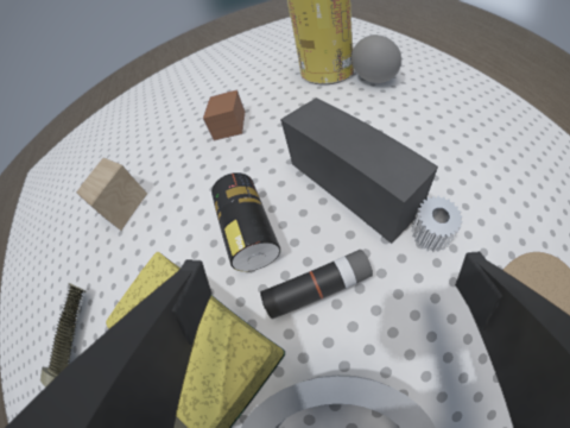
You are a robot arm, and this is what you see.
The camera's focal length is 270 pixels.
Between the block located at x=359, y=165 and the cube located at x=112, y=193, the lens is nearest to the block.
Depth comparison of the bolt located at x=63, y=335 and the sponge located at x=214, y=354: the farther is the bolt.
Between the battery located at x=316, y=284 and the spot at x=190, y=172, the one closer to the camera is the battery located at x=316, y=284.
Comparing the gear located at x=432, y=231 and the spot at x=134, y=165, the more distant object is the spot at x=134, y=165.
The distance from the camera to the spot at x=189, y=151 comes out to 261 mm.
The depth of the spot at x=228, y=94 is 251 mm.
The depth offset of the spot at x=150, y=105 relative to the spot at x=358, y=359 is 226 mm.
